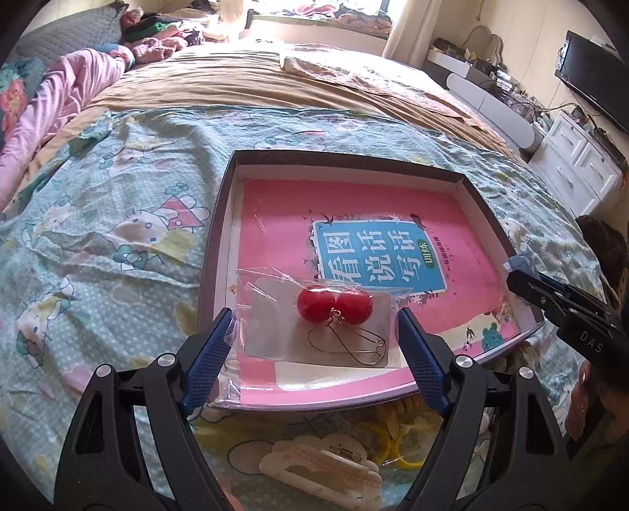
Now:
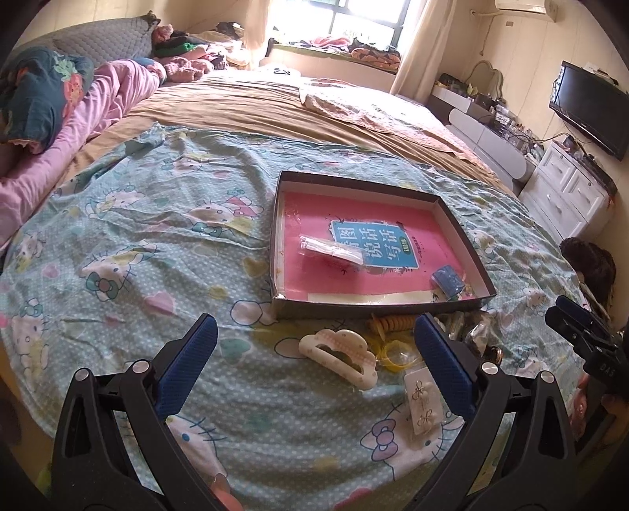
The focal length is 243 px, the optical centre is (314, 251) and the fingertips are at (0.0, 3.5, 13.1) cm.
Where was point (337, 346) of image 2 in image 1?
[321, 467]
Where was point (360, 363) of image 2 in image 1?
[357, 487]
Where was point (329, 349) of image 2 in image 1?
[308, 471]
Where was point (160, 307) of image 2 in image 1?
[77, 389]
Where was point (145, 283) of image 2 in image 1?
[61, 352]
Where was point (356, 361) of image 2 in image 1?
[351, 483]
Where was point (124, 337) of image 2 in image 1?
[58, 419]
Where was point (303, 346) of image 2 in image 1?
[267, 470]
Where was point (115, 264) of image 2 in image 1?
[37, 319]
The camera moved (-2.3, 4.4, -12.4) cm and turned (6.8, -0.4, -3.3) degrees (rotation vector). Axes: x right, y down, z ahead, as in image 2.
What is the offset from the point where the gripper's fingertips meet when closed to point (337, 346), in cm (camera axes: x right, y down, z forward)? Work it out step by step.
Same point in image 1: (321, 467)
Lens distortion: too large to triangulate
Depth: about 20.1 cm
Right of the camera: about 2.1 cm
Down from the camera: about 8.4 cm
Offset = (right, down, depth) - fingertips = (2.1, 8.4, 20.1) - (0.0, 3.5, 13.1) = (2.1, 4.9, 7.0) cm
If I closed now, would that point be between the fingertips? no
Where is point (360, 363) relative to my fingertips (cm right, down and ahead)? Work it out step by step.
Same point in image 1: (357, 487)
Lens distortion: too large to triangulate
Depth: about 19.2 cm
Right of the camera: about 4.0 cm
Down from the camera: about 9.8 cm
Offset = (right, down, depth) - fingertips = (4.0, 9.8, 19.2) - (0.0, 3.5, 13.1) = (4.0, 6.3, 6.1) cm
If I closed now, would that point be between the fingertips? no
